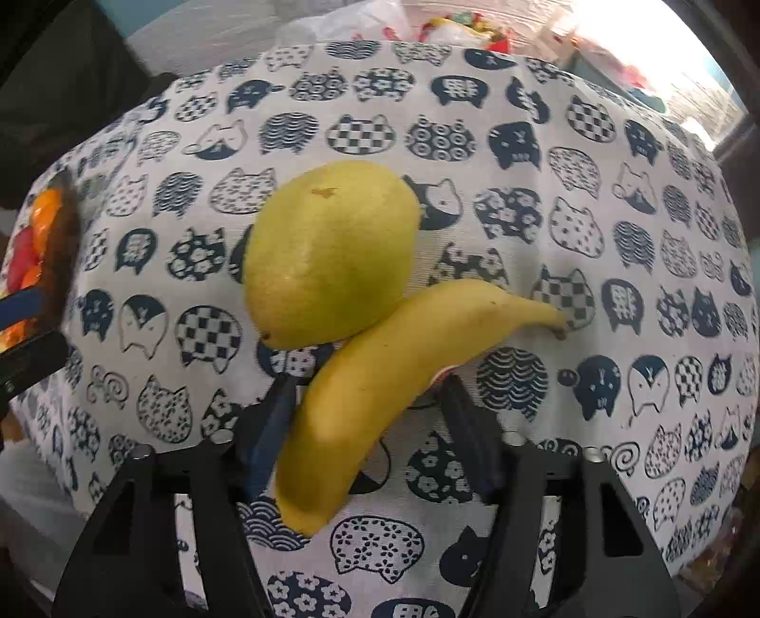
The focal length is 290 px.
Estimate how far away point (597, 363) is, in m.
0.117
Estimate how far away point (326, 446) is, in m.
0.096
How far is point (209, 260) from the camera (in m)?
0.147
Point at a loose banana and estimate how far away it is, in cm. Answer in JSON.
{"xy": [380, 371], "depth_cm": 10.2}
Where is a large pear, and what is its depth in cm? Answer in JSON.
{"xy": [328, 257], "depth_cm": 8.5}
